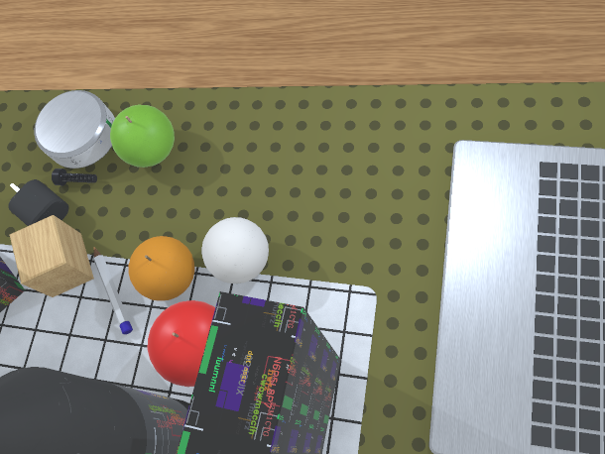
- Can you tell how far the block at (x=51, y=257) is from the camera?
- 59.5cm
- How much distance separates the camera from the plug at (x=36, y=202)?
- 64.8cm
- Quick one: depth of the bolt at (x=63, y=176)?
- 68.0cm
- which one closer to camera, the spot at (x=582, y=434) or the spot at (x=312, y=177)?
- the spot at (x=582, y=434)
- How far back from the lens is the spot at (x=262, y=326)?
- 37.1cm
- Which of these two is further from the camera: the spot at (x=15, y=397), the spot at (x=467, y=75)?
- the spot at (x=467, y=75)
- camera to the ball at (x=235, y=250) distance pls
- 56.5cm
- Estimate the distance between the camera and the spot at (x=467, y=348).
- 55.1cm
